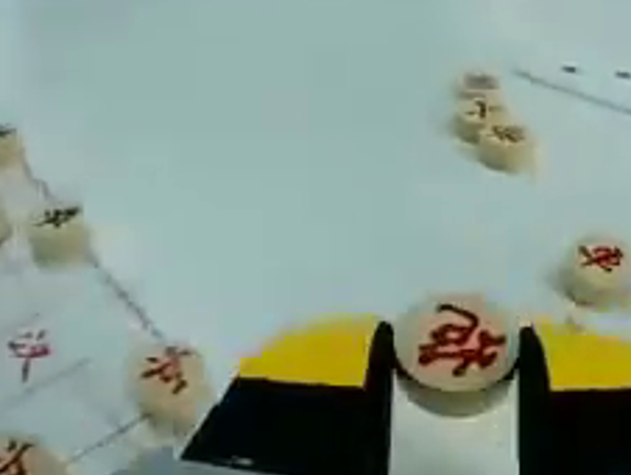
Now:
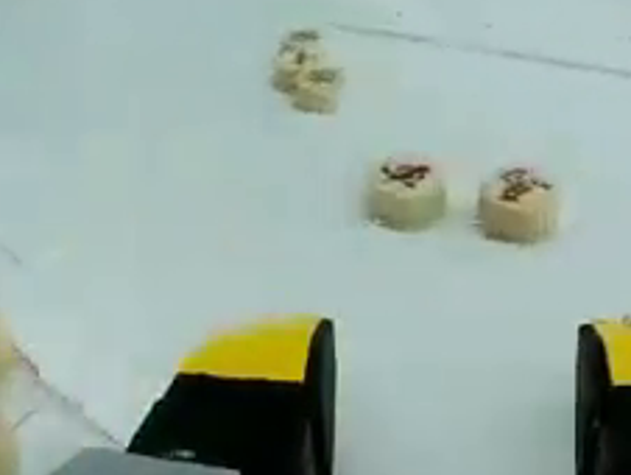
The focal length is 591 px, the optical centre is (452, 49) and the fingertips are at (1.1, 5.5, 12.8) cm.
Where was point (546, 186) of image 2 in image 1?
out of view
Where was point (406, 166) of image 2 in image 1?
[602, 248]
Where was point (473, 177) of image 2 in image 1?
out of view
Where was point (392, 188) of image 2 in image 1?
[591, 273]
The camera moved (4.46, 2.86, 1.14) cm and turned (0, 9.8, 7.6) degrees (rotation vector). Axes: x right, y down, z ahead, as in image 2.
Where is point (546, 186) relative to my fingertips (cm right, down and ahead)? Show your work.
Same point in image 1: out of view, so can't triangulate
Depth ≈ 18.4 cm
Right of the camera ≈ 3.0 cm
Down from the camera ≈ 4.4 cm
Offset = (right, down, depth) - fingertips = (3.0, 4.4, 18.4) - (1.1, 5.5, 12.8) = (1.9, -1.1, 5.6) cm
Between the fingers? no
